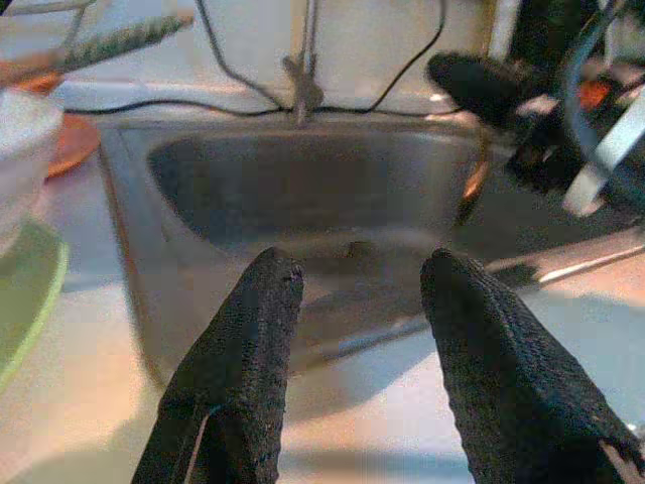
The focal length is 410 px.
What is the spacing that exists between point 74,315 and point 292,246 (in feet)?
1.410

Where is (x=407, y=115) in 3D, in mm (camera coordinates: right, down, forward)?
(144, -223, 711)

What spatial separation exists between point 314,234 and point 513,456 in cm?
53.6

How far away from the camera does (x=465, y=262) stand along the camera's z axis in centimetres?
8.6

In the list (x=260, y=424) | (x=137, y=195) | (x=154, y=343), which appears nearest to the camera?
(x=260, y=424)

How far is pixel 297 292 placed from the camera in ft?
0.326

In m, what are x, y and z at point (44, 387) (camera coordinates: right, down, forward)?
(-0.082, 0.042, 0.118)

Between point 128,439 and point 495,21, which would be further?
point 495,21

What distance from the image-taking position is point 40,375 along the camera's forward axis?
0.399ft

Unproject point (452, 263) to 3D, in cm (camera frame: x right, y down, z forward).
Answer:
(2.7, 0.4, 8.8)

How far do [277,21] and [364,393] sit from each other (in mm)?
534

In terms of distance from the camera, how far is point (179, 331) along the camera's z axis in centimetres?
14.5

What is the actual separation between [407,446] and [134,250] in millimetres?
154

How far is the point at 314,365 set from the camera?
0.440 feet

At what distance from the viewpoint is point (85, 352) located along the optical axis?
0.132 metres

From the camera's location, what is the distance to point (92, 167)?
0.319m

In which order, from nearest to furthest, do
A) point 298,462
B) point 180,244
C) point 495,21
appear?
point 298,462
point 180,244
point 495,21

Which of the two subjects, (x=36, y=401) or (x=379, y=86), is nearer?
(x=36, y=401)

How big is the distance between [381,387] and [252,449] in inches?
2.95

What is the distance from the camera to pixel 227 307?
0.075m

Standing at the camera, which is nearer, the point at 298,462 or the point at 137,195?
the point at 298,462

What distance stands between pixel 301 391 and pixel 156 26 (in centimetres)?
17.6

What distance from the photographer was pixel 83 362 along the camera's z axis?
0.128 metres
